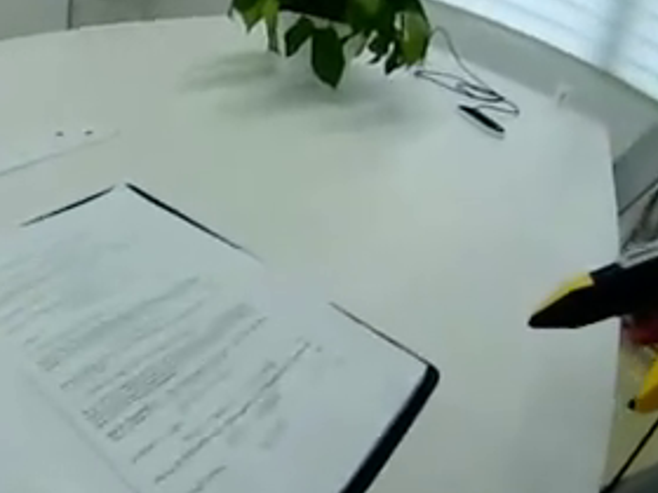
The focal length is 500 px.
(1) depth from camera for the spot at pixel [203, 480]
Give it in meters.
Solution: 0.212 m
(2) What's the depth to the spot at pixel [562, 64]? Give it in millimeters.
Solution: 2039 mm
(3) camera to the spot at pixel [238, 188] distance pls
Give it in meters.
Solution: 0.475 m
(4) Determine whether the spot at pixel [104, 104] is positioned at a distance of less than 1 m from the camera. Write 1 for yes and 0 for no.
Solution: 1
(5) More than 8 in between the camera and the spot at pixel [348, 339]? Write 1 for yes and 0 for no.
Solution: 1
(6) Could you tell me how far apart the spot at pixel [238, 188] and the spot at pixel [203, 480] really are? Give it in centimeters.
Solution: 31.3 cm
